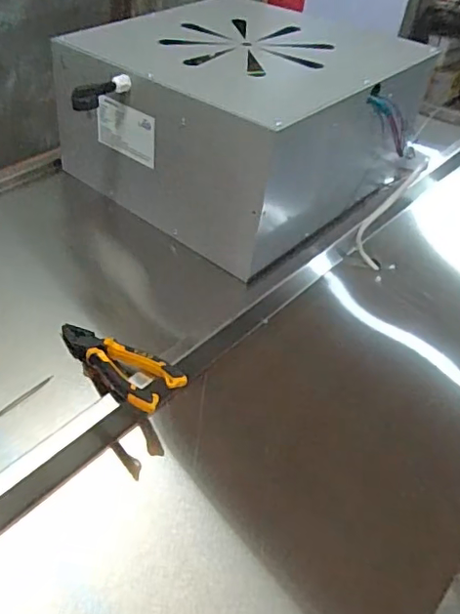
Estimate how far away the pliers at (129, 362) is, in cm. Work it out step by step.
Edge pixels: (61, 331), (186, 385)
True span parallel to the image plane ≈ 15.0 cm
Apparent span = √((186 − 61)² + (385 − 331)²) = 136 px
Focal length ≈ 550 px
Depth = focal length × true span ÷ apparent span = 550 × 15.0 ÷ 136 = 60.7 cm
